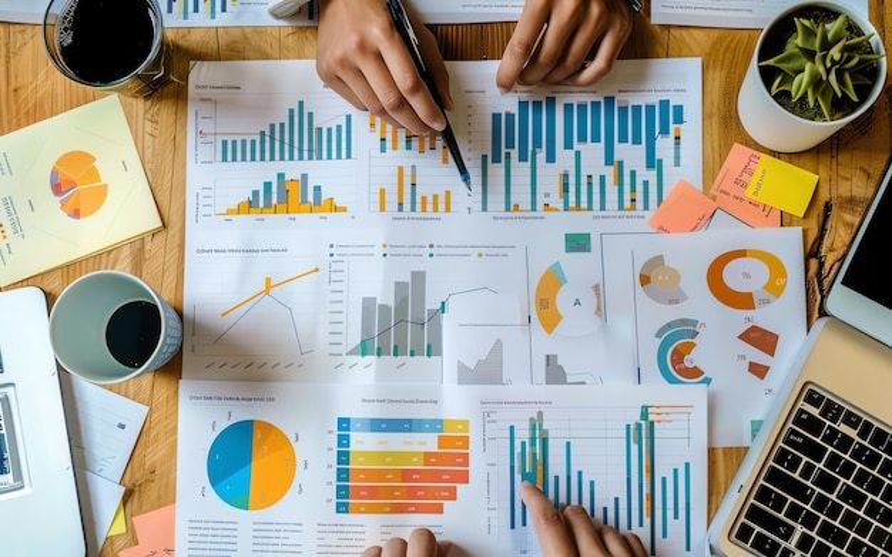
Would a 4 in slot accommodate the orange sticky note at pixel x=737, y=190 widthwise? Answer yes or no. yes
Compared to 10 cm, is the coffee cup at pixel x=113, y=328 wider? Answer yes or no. no
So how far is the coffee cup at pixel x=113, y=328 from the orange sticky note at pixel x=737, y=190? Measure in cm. 48.4 cm
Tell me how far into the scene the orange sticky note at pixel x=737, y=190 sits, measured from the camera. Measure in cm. 73.5 cm
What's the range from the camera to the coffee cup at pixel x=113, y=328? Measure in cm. 72.0 cm
